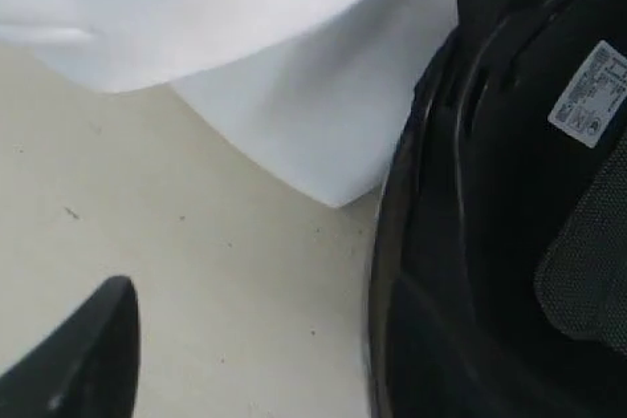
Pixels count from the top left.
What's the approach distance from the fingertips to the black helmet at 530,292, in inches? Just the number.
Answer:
5.3
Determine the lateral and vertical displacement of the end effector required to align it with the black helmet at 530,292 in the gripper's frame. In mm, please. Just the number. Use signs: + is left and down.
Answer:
[-113, 83]
